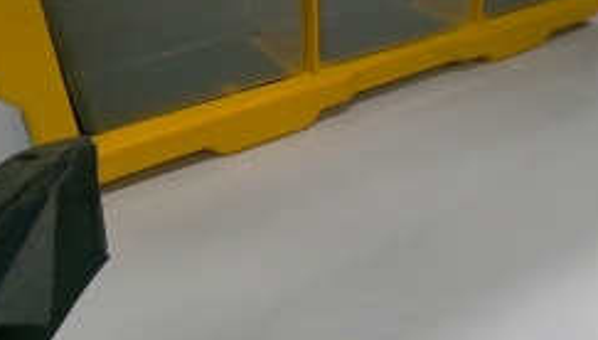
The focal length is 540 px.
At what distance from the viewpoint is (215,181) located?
24.7cm

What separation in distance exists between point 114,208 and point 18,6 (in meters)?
0.09

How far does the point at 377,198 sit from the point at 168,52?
0.364ft

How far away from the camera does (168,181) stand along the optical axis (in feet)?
0.81

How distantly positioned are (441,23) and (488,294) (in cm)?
18.2

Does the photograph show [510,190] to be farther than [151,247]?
Yes

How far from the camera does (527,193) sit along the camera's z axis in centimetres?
23.3

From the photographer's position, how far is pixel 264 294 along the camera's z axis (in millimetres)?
192

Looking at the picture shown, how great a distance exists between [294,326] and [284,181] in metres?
0.08

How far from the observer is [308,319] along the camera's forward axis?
183mm

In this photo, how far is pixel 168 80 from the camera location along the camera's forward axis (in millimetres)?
238

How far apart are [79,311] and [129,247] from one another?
0.104ft

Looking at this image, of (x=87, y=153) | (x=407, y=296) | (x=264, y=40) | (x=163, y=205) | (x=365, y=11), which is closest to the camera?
(x=87, y=153)

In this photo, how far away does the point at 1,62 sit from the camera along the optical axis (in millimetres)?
188

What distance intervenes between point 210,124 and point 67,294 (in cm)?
16.8

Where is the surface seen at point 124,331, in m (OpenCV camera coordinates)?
(-0.057, 0.053, 0.181)

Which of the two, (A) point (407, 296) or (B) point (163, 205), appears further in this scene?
(B) point (163, 205)

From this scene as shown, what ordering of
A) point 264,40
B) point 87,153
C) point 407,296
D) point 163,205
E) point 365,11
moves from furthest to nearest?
point 365,11 → point 264,40 → point 163,205 → point 407,296 → point 87,153

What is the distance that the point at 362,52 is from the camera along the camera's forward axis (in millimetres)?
291

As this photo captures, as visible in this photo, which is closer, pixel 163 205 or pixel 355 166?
pixel 163 205

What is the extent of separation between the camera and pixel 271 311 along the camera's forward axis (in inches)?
7.33

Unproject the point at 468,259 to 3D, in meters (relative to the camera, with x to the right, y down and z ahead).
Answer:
(0.064, 0.034, 0.203)

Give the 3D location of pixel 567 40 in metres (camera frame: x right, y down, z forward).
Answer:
(0.189, -0.091, 0.366)
